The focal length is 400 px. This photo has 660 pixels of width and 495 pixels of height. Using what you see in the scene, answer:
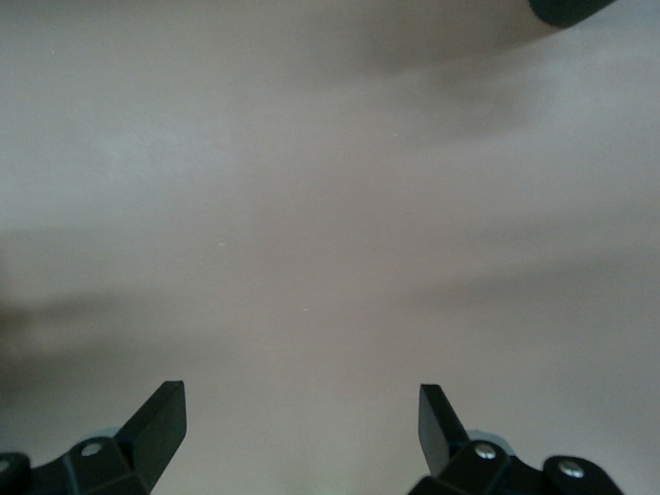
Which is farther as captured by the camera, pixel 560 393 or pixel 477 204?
pixel 560 393

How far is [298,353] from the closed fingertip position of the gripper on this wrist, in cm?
44.5

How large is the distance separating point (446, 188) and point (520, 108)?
0.138 meters

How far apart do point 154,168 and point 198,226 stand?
0.323 ft

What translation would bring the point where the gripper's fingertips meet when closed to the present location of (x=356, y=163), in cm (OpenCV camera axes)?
(4.3, -17.5, 37.5)

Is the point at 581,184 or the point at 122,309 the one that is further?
the point at 122,309

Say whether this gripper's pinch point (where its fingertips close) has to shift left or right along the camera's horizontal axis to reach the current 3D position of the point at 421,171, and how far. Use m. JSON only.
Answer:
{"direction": "right", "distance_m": 0.130}

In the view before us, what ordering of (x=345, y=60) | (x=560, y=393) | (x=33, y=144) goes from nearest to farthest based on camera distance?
(x=345, y=60) → (x=33, y=144) → (x=560, y=393)

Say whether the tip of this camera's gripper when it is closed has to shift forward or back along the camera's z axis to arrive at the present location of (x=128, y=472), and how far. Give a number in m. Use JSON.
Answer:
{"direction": "back", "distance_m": 0.054}

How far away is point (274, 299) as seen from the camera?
581 mm

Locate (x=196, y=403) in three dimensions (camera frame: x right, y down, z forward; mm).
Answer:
(-212, 241, 619)

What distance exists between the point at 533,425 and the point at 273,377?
15.98 inches

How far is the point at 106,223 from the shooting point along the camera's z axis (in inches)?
22.26

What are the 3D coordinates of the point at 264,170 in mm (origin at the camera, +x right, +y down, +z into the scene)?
(-93, -107, 544)

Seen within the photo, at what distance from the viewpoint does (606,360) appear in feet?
1.916

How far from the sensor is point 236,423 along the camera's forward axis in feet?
2.047

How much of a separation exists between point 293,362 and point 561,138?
1.598ft

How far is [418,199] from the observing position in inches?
21.48

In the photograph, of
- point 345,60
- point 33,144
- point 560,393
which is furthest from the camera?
point 560,393

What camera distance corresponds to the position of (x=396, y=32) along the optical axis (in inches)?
19.86

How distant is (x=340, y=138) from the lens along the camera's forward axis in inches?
20.98

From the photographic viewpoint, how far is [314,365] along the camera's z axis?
60.0 cm

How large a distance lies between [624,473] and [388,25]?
753 mm

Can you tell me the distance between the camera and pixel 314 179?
1.787ft

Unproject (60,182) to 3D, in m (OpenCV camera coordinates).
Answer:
(-0.382, -0.094, 0.555)

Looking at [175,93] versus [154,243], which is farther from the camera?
[154,243]

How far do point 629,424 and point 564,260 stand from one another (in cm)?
28.6
